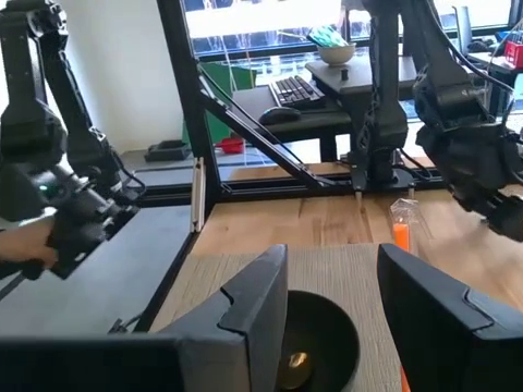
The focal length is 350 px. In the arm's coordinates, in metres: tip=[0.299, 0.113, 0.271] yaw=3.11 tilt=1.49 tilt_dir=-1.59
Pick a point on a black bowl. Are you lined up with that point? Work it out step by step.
Black bowl: pixel (320, 357)
Spot straight below the gripper: below the image
Offset right in the image ≈ -0.028 m
Offset up in the image ≈ 0.177 m
Image right, in the arm's axes = (cos(yaw), sin(yaw)) = (cos(3.11), sin(3.11)) = (-1.000, 0.032)
Image up, in the arm's axes = (-sin(yaw), cos(yaw)) = (-0.032, -1.000)
Move = offset right × image right + offset up × image up = -0.028 × (-1.000, 0.032) + 0.177 × (-0.032, -1.000) = (0.022, -0.178) m
Goal = tip + move = (0.299, 0.113) + (0.022, -0.178) = (0.321, -0.065) m
Distance to move = √(0.022² + (-0.178)²) = 0.179 m
Lined up (within 0.02 m)? 0.179 ≥ 0.02, so no
